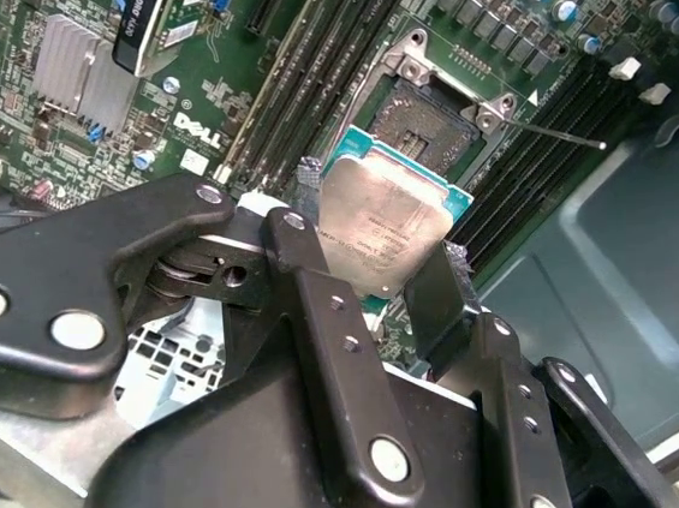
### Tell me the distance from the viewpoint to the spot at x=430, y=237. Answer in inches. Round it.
6 inches, roughly.

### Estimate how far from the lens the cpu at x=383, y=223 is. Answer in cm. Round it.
14 centimetres.

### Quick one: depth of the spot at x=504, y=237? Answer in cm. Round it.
Close to 28 centimetres.

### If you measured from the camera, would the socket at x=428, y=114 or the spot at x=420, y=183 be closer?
The spot at x=420, y=183 is closest.

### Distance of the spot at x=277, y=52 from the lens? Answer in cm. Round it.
About 23 centimetres.

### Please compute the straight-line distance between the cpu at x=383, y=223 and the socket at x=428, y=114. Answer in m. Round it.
Close to 0.12 metres.

